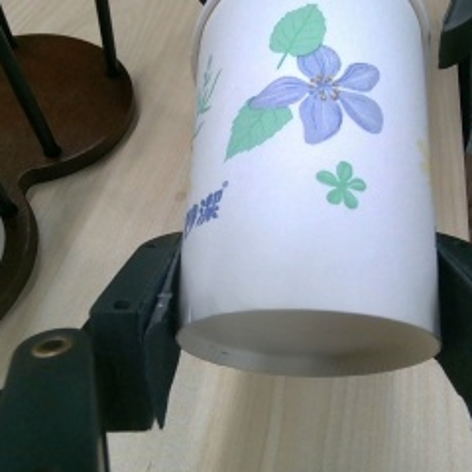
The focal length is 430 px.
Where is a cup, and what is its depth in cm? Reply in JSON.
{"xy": [307, 197], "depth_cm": 6.8}
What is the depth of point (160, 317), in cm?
7.2
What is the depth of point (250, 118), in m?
0.074
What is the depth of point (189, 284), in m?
0.076
